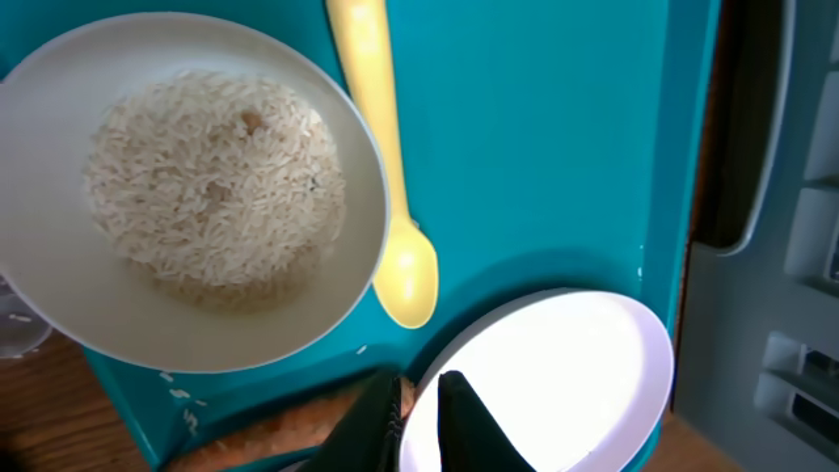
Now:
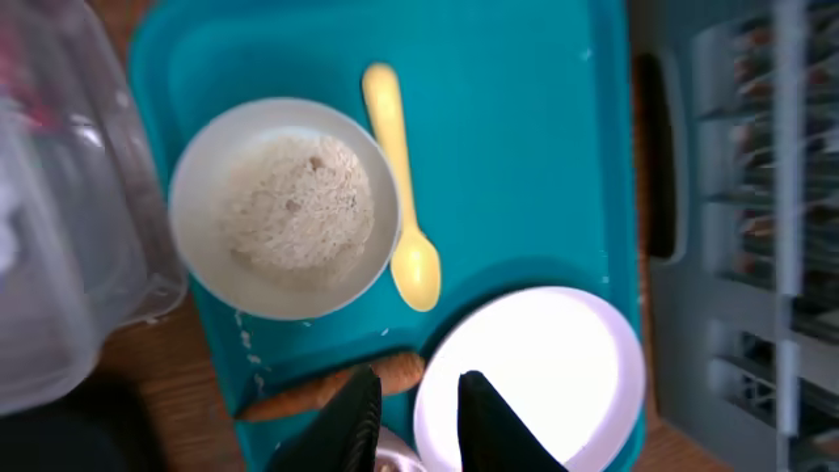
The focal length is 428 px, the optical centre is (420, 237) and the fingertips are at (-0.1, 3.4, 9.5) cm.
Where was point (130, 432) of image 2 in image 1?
out of view
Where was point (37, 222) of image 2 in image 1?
out of view
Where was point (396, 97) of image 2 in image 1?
[380, 17]
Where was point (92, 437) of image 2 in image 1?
out of view
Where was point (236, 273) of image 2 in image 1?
[135, 293]
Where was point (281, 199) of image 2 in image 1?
[198, 182]
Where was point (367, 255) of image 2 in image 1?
[338, 261]
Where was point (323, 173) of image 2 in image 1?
[264, 139]
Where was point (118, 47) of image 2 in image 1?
out of view
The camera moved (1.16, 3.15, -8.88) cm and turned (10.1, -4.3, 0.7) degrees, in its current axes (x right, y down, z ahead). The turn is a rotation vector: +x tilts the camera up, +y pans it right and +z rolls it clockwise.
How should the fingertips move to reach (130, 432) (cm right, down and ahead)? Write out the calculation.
Same point in image 1: out of view, so can't triangulate
Depth ≈ 25.4 cm
Right of the camera ≈ -17.5 cm
Down from the camera ≈ 11.7 cm
Offset = (right, down, depth) − fingertips = (-17.5, 11.7, 25.4) − (-0.1, 3.4, 9.5) = (-17.4, 8.3, 15.9) cm
If I closed now, would that point be between the fingertips? no
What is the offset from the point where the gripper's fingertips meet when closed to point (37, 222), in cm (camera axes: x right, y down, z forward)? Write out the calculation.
Same point in image 1: out of view, so can't triangulate
Depth ≈ 15.8 cm
Right of the camera ≈ -14.4 cm
Down from the camera ≈ -0.6 cm
Offset = (right, down, depth) − fingertips = (-14.4, -0.6, 15.8) − (-0.1, 3.4, 9.5) = (-14.3, -4.0, 6.3) cm
If I closed now, would that point be between the fingertips? no
